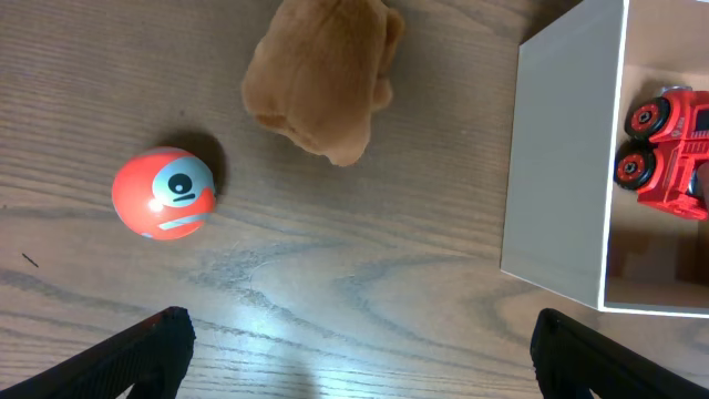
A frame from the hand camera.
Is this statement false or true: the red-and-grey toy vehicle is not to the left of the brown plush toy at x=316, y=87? true
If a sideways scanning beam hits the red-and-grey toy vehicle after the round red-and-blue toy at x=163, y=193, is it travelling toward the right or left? right
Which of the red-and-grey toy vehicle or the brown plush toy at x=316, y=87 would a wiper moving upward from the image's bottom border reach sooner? the red-and-grey toy vehicle
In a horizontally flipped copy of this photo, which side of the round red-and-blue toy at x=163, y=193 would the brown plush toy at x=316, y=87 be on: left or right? left
